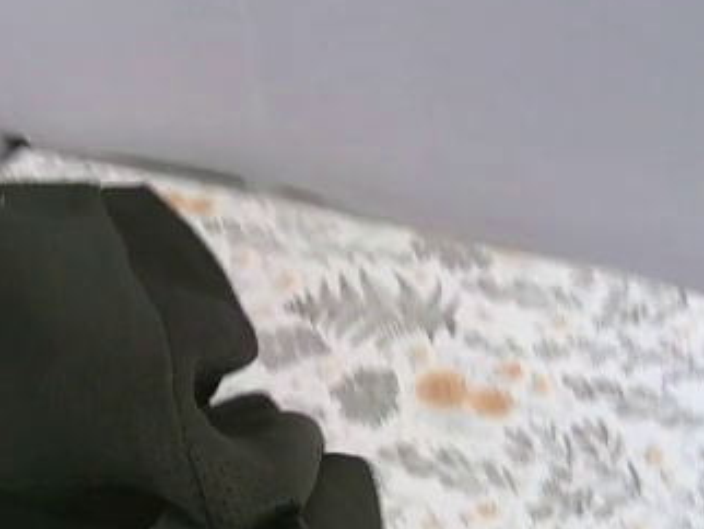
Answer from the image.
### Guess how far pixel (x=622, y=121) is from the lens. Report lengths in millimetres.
730mm

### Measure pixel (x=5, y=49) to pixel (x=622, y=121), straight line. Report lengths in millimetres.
667mm

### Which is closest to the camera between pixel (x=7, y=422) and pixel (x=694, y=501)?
pixel (x=7, y=422)

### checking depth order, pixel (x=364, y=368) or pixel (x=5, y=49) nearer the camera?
pixel (x=364, y=368)

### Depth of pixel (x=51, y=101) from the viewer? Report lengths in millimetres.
1000mm

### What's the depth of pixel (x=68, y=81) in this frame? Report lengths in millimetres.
969mm

